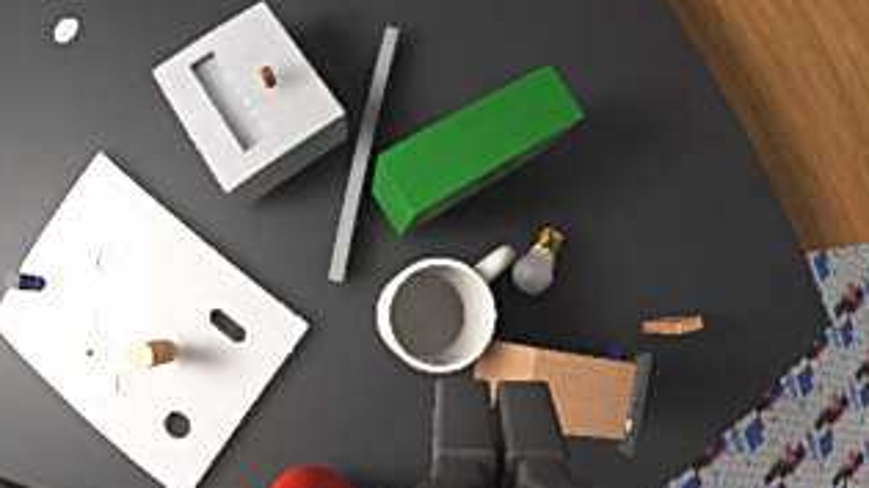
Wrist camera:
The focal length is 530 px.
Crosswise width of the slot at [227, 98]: 0.020 meters
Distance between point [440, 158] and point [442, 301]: 0.122 meters
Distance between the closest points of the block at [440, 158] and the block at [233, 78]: 0.045 meters
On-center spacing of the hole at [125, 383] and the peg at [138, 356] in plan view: 0.043 meters
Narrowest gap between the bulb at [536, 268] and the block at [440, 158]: 0.052 meters
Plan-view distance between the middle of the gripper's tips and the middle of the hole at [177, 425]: 0.171 meters
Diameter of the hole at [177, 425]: 0.023 meters
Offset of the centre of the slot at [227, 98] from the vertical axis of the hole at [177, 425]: 0.231 meters
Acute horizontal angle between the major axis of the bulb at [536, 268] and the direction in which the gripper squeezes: 61°
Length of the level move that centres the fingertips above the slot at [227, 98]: 0.196 meters
